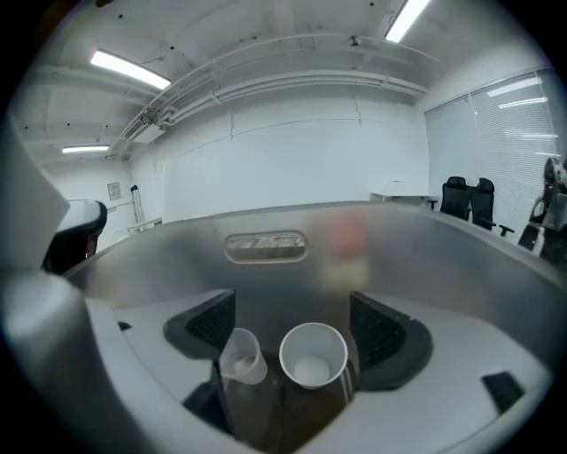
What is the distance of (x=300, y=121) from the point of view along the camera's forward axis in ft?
6.67

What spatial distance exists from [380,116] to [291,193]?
229.0cm

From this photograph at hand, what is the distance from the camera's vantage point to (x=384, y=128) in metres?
1.82

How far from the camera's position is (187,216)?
282.8cm

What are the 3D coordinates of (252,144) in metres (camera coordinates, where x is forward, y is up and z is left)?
(2.238, 1.532, 0.735)

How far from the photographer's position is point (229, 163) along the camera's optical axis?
2.37m

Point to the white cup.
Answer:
[312, 355]

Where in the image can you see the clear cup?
[238, 355]

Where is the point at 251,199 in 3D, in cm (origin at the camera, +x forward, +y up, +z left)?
(255.7, 51.9, 78.9)

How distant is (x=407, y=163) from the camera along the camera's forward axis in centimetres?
191.8

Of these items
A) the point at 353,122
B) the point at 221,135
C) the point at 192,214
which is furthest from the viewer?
the point at 192,214

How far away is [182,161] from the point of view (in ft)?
7.95

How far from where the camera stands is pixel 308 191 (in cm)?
240.3

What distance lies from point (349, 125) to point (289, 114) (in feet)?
3.62

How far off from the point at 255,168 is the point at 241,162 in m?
0.32

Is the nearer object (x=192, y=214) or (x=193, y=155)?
(x=193, y=155)

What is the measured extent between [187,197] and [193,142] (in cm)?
127.4

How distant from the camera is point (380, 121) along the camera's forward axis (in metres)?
1.80
